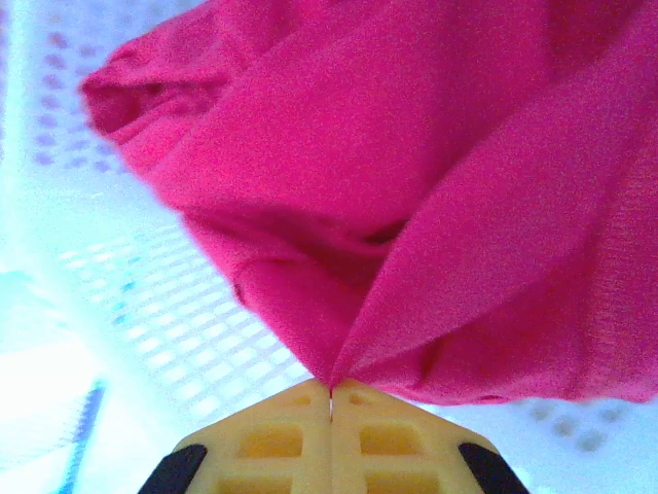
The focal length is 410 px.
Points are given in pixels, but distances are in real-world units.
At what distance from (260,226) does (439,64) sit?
0.232 ft

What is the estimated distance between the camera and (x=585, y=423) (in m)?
0.16

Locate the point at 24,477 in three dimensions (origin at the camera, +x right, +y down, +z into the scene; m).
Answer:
(-0.327, 0.249, 0.437)

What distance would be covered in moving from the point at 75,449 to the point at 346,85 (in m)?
0.54

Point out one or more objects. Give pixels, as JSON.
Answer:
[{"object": "inside-out t-shirt", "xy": [411, 206]}]

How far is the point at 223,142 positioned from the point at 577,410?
0.17m

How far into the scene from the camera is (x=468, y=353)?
124 mm

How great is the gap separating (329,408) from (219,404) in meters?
0.12

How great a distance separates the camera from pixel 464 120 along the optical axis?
0.376ft

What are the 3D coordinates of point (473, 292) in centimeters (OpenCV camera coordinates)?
(4.2, 1.2, 11.2)

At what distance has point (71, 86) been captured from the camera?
0.653 feet

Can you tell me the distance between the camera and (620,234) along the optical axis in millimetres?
111

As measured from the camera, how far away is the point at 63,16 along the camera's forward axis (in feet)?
0.61

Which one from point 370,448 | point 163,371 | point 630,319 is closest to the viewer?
point 370,448

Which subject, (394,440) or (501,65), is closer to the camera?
(394,440)

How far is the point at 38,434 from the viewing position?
16.33 inches

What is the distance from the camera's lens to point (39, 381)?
0.37m

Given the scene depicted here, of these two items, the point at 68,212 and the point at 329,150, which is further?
the point at 68,212
